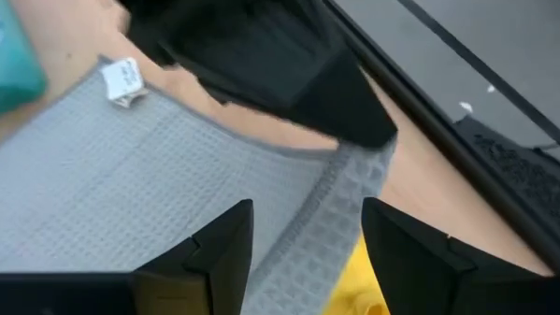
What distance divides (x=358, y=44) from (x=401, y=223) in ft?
0.92

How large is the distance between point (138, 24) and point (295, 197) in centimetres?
19.3

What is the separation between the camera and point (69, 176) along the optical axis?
26.6 cm

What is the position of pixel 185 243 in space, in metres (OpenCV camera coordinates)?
(-0.022, 0.020, 0.071)

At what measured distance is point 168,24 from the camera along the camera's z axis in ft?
0.26

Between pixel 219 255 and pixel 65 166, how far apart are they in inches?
10.75

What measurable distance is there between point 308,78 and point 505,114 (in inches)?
63.53

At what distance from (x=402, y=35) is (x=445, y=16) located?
0.31m

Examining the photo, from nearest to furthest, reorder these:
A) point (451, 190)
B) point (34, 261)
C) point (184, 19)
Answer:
point (184, 19)
point (34, 261)
point (451, 190)

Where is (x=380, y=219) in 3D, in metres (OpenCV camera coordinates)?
(0.030, 0.018, 0.089)

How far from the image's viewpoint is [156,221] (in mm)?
253

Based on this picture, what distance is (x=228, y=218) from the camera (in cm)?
8.6

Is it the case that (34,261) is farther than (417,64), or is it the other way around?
(417,64)

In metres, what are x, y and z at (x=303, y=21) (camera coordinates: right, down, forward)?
(0.007, -0.044, 0.098)

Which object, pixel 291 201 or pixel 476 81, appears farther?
pixel 476 81

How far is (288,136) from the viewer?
0.29 metres

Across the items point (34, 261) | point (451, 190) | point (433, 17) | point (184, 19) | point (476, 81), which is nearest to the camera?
point (184, 19)

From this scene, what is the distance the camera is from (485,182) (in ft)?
0.89

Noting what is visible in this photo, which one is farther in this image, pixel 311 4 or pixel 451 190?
pixel 451 190

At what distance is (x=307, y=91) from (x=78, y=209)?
24.9cm

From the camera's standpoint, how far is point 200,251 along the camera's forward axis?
0.217ft

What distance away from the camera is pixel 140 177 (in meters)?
0.27

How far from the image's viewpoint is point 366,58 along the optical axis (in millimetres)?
319
